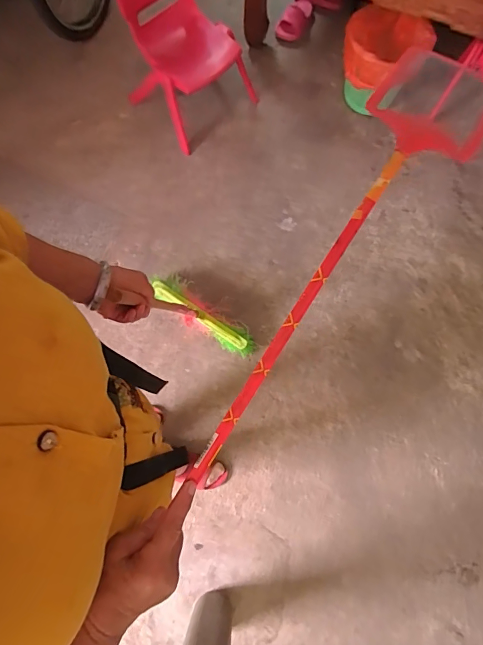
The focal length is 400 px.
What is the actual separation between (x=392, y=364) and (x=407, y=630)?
2.624 feet

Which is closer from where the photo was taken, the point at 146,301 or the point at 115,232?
the point at 146,301

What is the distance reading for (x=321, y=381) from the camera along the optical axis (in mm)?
1346

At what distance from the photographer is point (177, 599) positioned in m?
1.120

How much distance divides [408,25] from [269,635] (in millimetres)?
2027

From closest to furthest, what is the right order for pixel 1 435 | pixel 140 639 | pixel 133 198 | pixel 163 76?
pixel 1 435 < pixel 140 639 < pixel 163 76 < pixel 133 198

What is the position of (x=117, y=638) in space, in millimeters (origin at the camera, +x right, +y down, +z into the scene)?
(-112, 286, 350)

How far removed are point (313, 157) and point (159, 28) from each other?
68.4 centimetres

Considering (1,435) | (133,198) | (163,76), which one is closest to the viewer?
(1,435)

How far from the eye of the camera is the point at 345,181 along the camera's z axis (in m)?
1.648

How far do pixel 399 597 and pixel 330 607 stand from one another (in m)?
0.209

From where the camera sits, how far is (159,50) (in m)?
1.354

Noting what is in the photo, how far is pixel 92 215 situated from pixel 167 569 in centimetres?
140.2

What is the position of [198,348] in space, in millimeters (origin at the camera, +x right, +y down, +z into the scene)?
(-146, 92, 1382)

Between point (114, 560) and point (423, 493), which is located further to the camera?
point (423, 493)

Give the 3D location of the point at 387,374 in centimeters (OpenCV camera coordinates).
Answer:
(50.1, 18.2, 134.6)

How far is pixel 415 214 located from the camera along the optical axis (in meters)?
1.539

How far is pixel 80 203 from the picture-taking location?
5.020 ft

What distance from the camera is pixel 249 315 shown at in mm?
1433

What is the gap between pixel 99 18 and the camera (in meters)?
1.515

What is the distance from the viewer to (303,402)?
1.322 metres

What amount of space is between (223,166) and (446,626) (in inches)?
65.78
